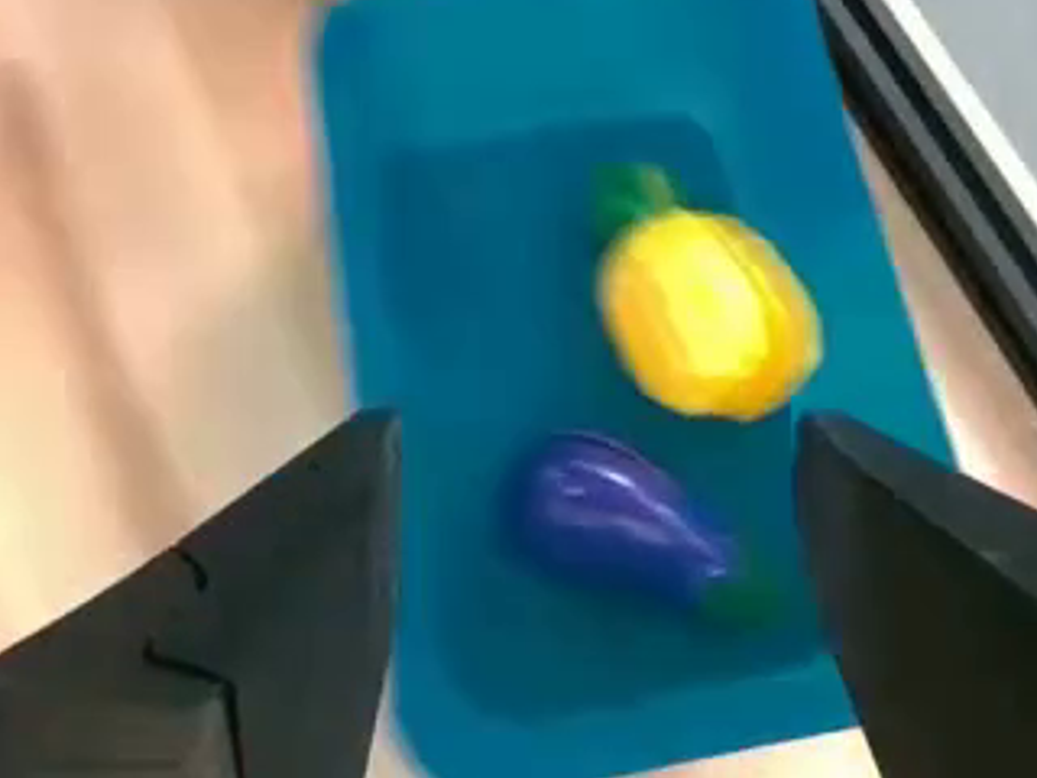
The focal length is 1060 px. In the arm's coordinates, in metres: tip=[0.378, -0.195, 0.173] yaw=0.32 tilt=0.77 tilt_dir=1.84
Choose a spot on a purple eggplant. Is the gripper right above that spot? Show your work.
Purple eggplant: pixel (607, 523)
Going straight down, the gripper lands at: (535, 617)
Offset right in the image ~ 0.016 m
Offset up in the image ~ 0.021 m
Image right, in the arm's axes = (cos(yaw), sin(yaw)) = (cos(0.32), sin(0.32)) = (0.949, 0.315)
Image up, in the arm's axes = (-sin(yaw), cos(yaw)) = (-0.315, 0.949)
Move = offset right * image right + offset up * image up = 0.016 * (0.949, 0.315) + 0.021 * (-0.315, 0.949) = (0.009, 0.025) m
Goal = tip + move = (0.378, -0.195) + (0.009, 0.025) = (0.387, -0.170) m
Distance to move = sqrt(0.009**2 + 0.025**2) = 0.027 m
Lined up (within 0.02 m)? 0.027 >= 0.02, so no
